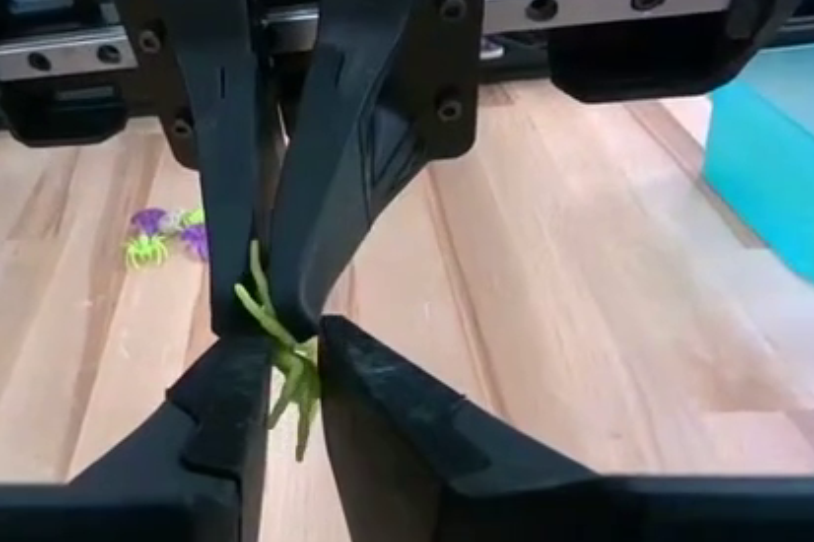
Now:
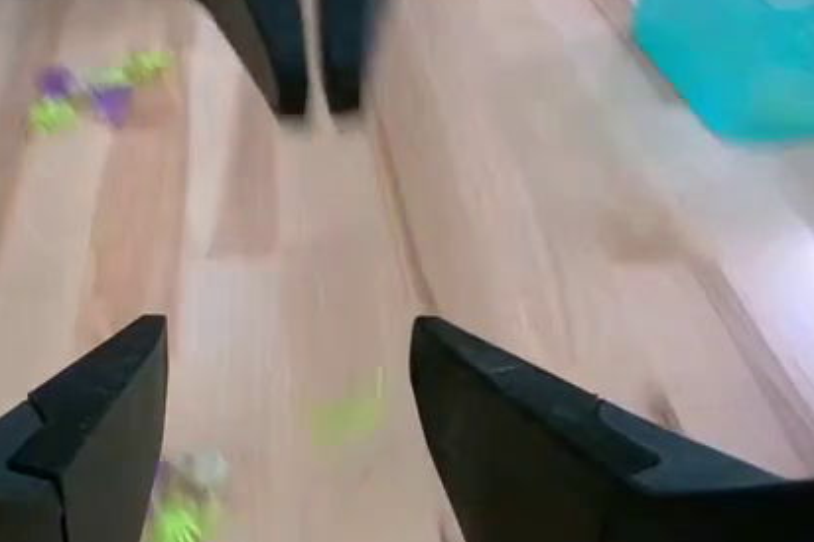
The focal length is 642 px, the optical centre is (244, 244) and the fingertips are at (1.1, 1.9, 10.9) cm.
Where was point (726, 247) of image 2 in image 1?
out of view
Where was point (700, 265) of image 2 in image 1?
[802, 414]
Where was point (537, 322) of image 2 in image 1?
[630, 464]
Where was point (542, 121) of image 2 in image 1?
[621, 263]
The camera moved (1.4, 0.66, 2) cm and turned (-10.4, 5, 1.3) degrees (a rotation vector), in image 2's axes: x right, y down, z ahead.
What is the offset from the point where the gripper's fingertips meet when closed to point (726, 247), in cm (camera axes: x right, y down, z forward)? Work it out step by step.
In image 1: out of view, so can't triangulate
Estimated depth ≈ 26.0 cm
Right of the camera ≈ 19.8 cm
Down from the camera ≈ 0.1 cm
From the fingertips = (right, down, depth) - fingertips = (19.8, 0.1, 26.0) - (1.1, 1.9, 10.9) = (18.7, -1.8, 15.1) cm
Would closing now pinch that exact spot? no
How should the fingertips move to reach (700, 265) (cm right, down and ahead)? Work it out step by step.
In image 1: (802, 414)
Lens distortion: small, but the shift is too small to rely on once the turn is undone
Estimated depth ≈ 25.6 cm
Right of the camera ≈ 18.5 cm
Down from the camera ≈ 0.8 cm
From the fingertips = (right, down, depth) - fingertips = (18.5, 0.8, 25.6) - (1.1, 1.9, 10.9) = (17.4, -1.1, 14.7) cm
Would closing now pinch that exact spot? no
